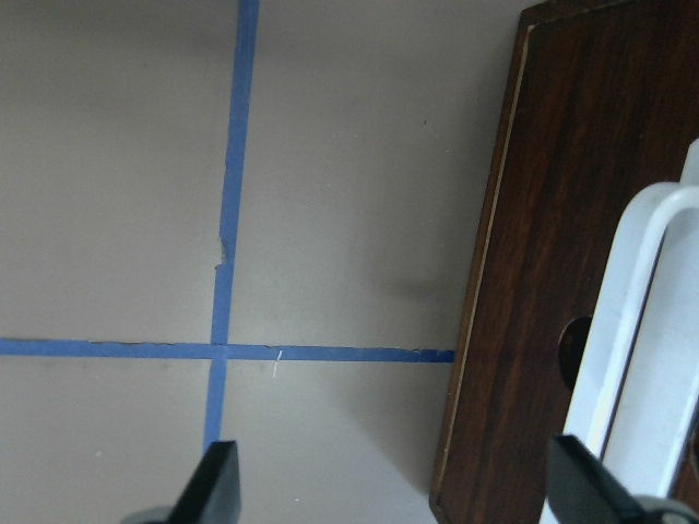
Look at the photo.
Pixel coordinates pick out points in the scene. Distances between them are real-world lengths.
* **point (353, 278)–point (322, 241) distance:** 3 cm
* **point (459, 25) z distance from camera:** 30 cm
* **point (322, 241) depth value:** 31 cm
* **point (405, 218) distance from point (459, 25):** 12 cm
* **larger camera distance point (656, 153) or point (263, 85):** point (263, 85)
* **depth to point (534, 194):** 28 cm
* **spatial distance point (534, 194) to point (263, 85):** 16 cm
